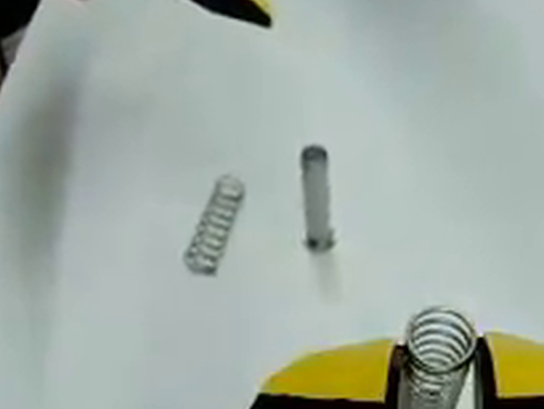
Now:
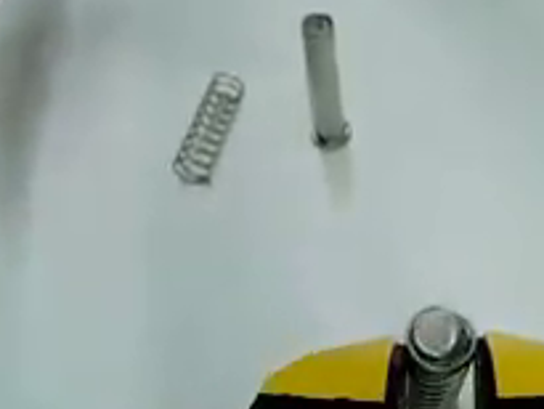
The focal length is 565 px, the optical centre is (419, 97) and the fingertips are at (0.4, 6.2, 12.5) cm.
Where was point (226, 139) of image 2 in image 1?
[230, 235]
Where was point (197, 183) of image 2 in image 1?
[204, 274]
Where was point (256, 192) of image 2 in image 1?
[254, 283]
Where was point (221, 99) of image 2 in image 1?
[226, 199]
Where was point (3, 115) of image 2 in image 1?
[27, 182]
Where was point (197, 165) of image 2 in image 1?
[205, 258]
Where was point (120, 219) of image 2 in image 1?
[137, 296]
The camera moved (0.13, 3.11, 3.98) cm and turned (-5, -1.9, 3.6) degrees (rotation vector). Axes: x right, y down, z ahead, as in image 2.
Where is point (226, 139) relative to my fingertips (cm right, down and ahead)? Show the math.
Same point in image 1: (230, 235)
Lens distortion: too large to triangulate
Depth ≈ 22.9 cm
Right of the camera ≈ -8.1 cm
Down from the camera ≈ 1.8 cm
Offset = (right, down, depth) − fingertips = (-8.1, 1.8, 22.9) − (0.4, 6.2, 12.5) = (-8.5, -4.4, 10.4) cm
If I closed now, would that point be between the fingertips? no
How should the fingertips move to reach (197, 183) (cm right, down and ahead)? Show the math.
Same point in image 1: (204, 274)
Lens distortion: too large to triangulate
Depth ≈ 21.0 cm
Right of the camera ≈ -8.8 cm
Down from the camera ≈ 3.4 cm
Offset = (right, down, depth) − fingertips = (-8.8, 3.4, 21.0) − (0.4, 6.2, 12.5) = (-9.2, -2.8, 8.5) cm
If I closed now, would that point be between the fingertips? no
